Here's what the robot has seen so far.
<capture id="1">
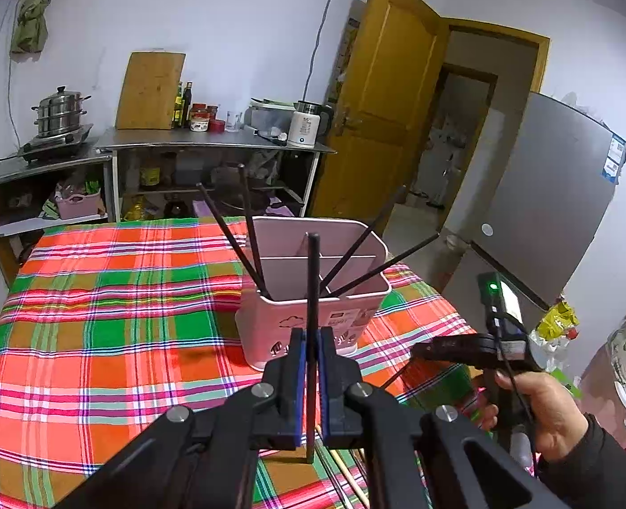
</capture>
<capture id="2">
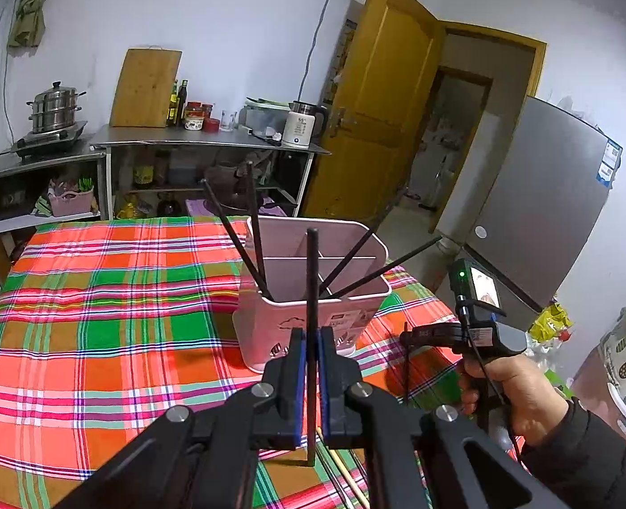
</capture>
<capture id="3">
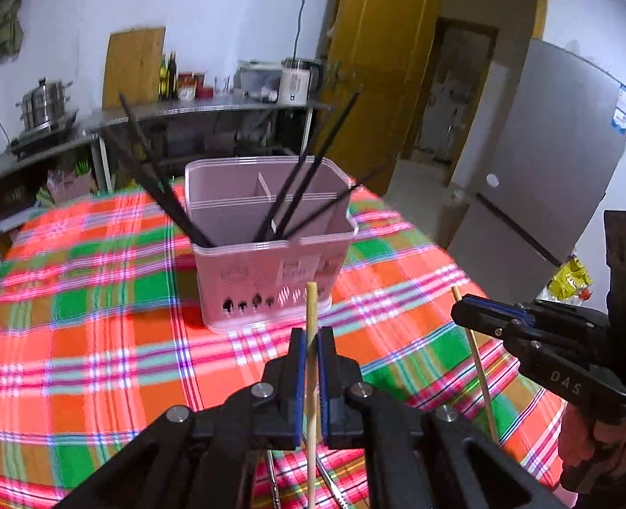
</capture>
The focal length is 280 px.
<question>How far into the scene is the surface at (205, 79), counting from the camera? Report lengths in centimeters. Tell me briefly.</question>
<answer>About 122.9 centimeters from the camera.</answer>
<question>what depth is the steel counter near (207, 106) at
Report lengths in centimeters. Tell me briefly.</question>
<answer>Roughly 101.1 centimeters from the viewpoint.</answer>
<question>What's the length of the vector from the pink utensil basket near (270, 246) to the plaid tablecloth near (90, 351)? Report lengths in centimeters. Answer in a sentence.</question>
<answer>It's about 22.2 centimeters.</answer>
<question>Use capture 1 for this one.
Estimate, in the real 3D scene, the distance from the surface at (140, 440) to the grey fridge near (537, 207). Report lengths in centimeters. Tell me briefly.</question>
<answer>roughly 124.1 centimeters</answer>
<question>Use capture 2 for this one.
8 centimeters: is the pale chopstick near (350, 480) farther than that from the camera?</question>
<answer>yes</answer>
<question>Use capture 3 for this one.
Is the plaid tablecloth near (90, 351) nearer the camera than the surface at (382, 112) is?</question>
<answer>yes</answer>
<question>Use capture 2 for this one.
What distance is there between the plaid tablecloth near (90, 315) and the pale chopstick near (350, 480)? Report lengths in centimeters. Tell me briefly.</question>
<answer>Best guess: 34.2 centimeters.</answer>
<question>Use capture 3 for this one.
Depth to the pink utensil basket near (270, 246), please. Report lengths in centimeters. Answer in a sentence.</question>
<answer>It's roughly 21.5 centimeters from the lens.</answer>
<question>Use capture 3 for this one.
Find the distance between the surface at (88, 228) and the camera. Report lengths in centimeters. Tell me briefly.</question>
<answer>Approximately 34.3 centimeters.</answer>
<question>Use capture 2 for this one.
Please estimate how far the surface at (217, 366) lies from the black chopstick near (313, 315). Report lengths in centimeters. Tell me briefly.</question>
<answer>Approximately 20.9 centimeters.</answer>
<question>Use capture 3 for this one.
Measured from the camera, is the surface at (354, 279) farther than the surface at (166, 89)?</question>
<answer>no</answer>
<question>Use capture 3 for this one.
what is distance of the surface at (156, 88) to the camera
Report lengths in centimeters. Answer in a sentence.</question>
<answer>I'd say 105.8 centimeters.</answer>
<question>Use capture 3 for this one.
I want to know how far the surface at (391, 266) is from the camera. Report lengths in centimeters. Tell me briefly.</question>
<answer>Estimated at 38.6 centimeters.</answer>
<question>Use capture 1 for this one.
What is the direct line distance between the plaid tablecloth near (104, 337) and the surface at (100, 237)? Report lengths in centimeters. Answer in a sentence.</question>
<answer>I'd say 24.9 centimeters.</answer>
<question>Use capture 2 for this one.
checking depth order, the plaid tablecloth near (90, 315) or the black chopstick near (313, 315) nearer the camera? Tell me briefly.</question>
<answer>Should be the black chopstick.</answer>
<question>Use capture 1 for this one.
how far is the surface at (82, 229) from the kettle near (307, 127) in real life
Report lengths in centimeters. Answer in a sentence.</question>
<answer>That's roughly 112.9 centimeters.</answer>
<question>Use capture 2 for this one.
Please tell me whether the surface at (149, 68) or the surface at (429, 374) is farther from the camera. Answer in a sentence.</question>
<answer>The surface at (149, 68) is the more distant one.</answer>
